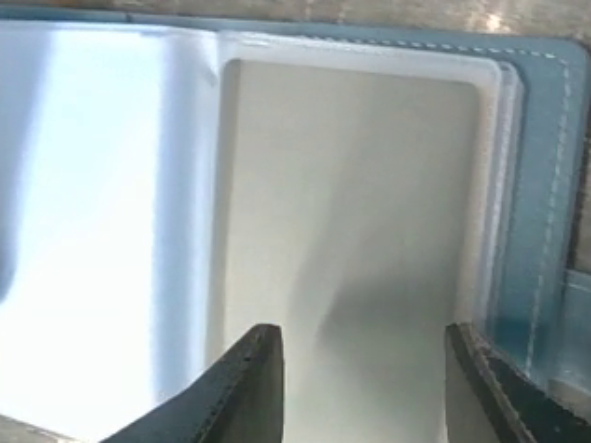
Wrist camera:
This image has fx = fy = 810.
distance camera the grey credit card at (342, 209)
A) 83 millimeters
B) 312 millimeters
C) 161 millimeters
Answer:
C
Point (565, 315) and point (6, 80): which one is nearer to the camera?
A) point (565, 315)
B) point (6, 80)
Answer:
A
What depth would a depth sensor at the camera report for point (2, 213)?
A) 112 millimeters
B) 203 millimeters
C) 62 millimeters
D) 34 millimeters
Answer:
B
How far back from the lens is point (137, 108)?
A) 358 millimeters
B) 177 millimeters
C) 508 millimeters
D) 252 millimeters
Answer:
B
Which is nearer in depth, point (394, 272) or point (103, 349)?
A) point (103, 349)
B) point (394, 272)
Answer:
B
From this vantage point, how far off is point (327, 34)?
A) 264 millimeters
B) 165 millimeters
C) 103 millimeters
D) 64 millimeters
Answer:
B
